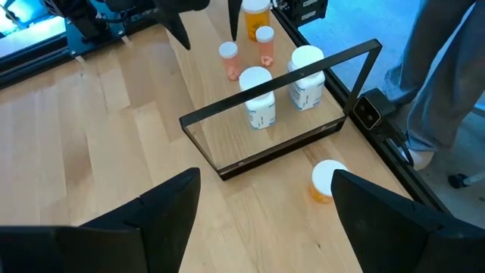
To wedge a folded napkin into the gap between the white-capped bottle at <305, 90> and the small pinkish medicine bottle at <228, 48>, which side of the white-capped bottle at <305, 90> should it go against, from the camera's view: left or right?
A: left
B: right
A
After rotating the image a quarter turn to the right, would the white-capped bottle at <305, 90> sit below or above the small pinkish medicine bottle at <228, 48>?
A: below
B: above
A
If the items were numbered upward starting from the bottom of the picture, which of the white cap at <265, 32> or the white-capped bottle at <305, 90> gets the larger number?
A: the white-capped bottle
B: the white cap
B
